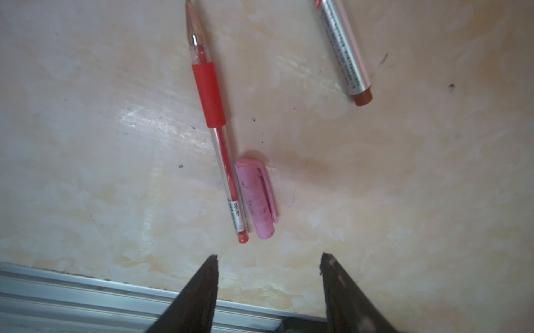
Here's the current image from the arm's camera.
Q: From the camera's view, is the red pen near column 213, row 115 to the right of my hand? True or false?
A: false
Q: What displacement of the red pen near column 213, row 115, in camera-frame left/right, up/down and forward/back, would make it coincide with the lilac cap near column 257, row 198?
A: right: 21 mm, down: 45 mm, forward: 23 mm
